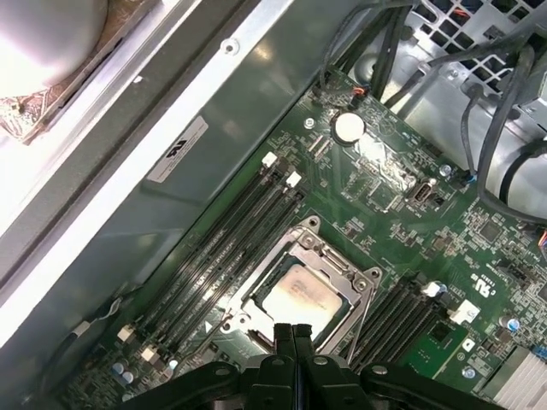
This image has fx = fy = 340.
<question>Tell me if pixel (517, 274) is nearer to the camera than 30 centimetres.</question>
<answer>yes</answer>
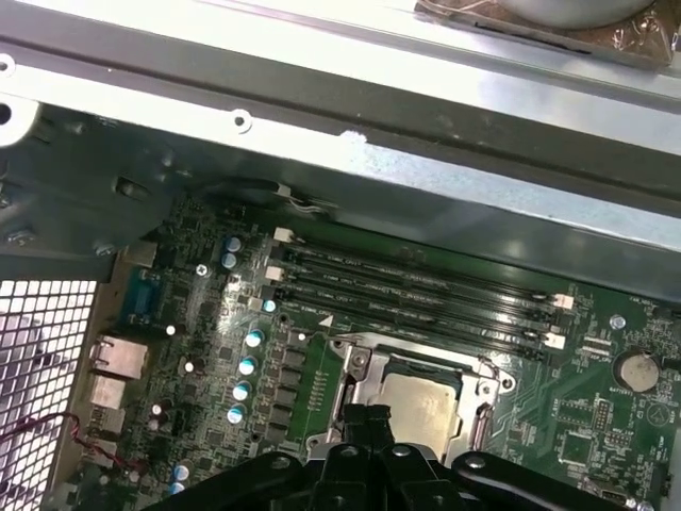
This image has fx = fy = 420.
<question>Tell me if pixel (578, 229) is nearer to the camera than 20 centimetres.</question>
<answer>yes</answer>
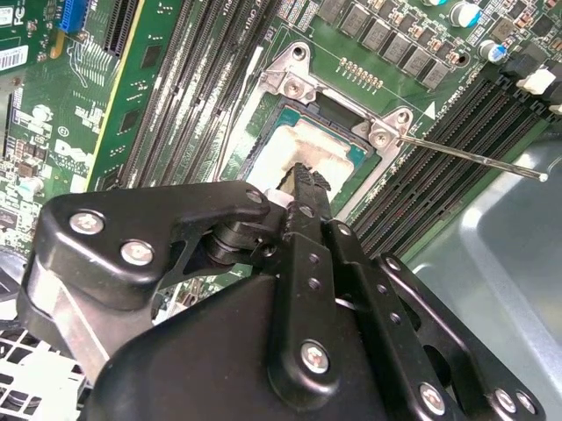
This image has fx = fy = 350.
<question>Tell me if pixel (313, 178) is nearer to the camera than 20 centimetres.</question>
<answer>yes</answer>
